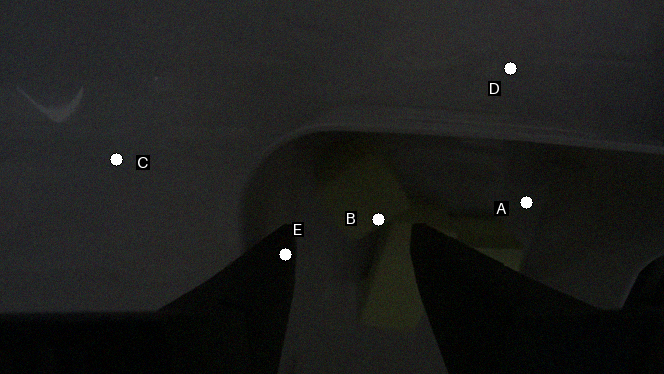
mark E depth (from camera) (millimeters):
85
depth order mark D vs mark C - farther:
mark C
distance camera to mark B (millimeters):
143
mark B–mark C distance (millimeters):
137
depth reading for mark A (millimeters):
169
